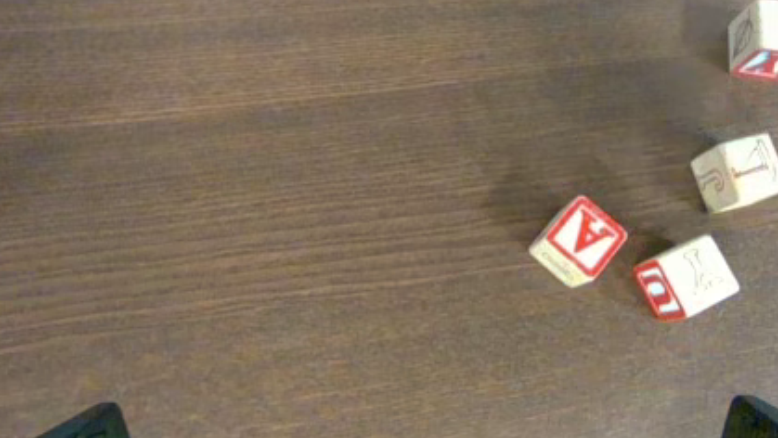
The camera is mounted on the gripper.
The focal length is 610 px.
Operator: If the hand keeps moving straight where it points, how far until the fingertips are level with the red-lettered block at (574,247)?
[a] 0.17 meters
[b] 0.32 meters
Robot: [a] 0.17 meters
Operator: Gripper needs to go left or right to reach the red-lettered block at (574,247)?
[a] right
[b] left
Robot: [a] right
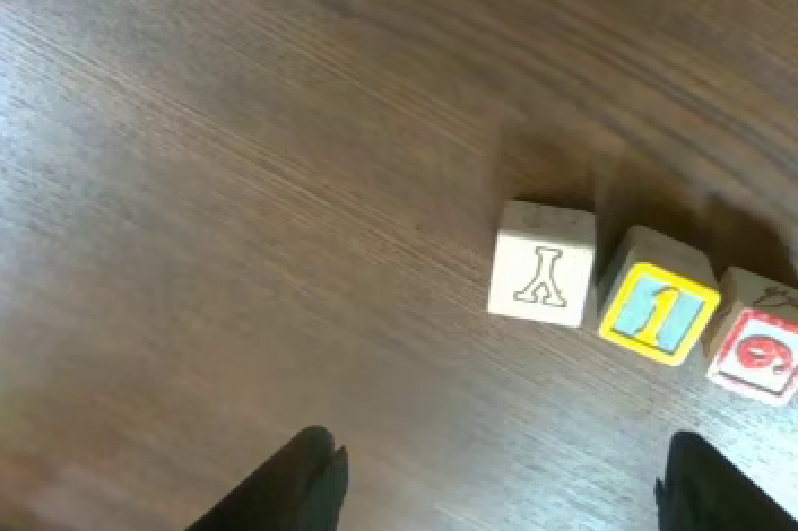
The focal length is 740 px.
Operator: If the hand keeps moving straight where it points, how far until the fingertips are level with the yellow-marked block at (663,294)?
[a] 0.13 meters
[b] 0.22 meters
[c] 0.07 meters
[d] 0.38 meters
Robot: [a] 0.13 meters
Operator: Gripper needs to go left or right to reach the yellow-marked block at (663,294)?
[a] left
[b] right
Robot: [b] right
